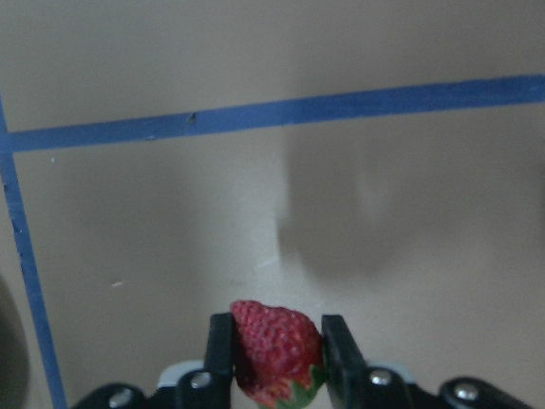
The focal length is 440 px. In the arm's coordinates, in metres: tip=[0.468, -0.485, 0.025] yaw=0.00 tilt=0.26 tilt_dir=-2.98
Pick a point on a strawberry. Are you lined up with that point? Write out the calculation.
Strawberry: pixel (273, 353)
Spot straight below the gripper: (277, 341)
Error right in the picture ≈ 0.004 m
Error up in the picture ≈ 0.009 m (measured parallel to the ground, though from here the point appears below the landing spot)
Picture right, in the arm's axes = (cos(yaw), sin(yaw)) = (cos(0.00), sin(0.00)) = (1.000, 0.000)
Picture up, in the arm's axes = (-sin(yaw), cos(yaw)) = (0.000, 1.000)
Move = error right × picture right + error up × picture up = 0.004 × (1.000, 0.000) + 0.009 × (0.000, 1.000) = (0.004, 0.009) m
Goal = tip + move = (0.468, -0.485) + (0.004, 0.009) = (0.472, -0.476) m
Length of the move = √(0.004² + 0.009²) = 0.010 m
Lined up (within 0.02 m)? 0.010 < 0.02, so yes
